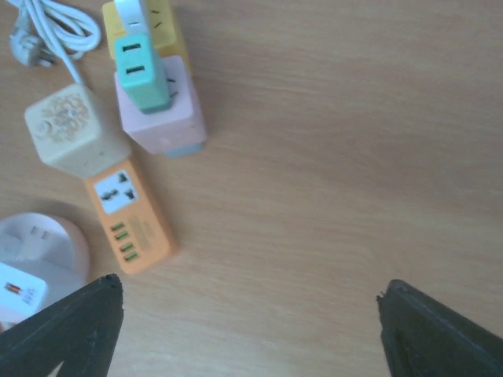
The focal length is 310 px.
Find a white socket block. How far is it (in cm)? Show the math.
Location: (79, 139)
Edge pixels: (55, 92), (97, 172)
Apparent size = √((97 - 55)² + (172 - 92)²) = 90 px
True size ≈ 7.5 cm
Depth = focal length × true size / apparent size = 310 × 7.5 / 90 = 25.8 cm
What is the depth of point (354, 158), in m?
0.321
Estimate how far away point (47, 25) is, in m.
0.340
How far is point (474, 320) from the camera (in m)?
0.285
